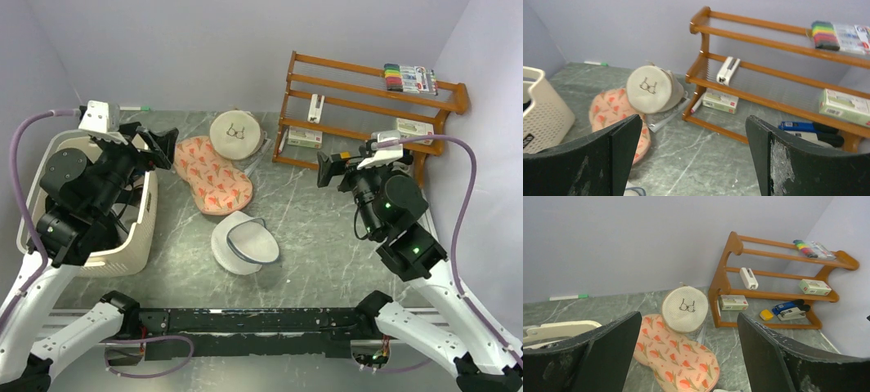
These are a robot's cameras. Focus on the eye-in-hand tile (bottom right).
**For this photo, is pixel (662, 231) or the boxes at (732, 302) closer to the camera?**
pixel (662, 231)

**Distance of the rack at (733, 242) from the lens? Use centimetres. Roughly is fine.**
roughly 57 cm

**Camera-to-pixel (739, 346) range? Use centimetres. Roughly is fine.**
roughly 63 cm

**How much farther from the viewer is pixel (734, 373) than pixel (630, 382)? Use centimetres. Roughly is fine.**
roughly 8 cm

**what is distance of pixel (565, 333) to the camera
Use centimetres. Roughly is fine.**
roughly 38 cm

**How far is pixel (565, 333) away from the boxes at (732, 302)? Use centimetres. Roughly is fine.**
roughly 55 cm

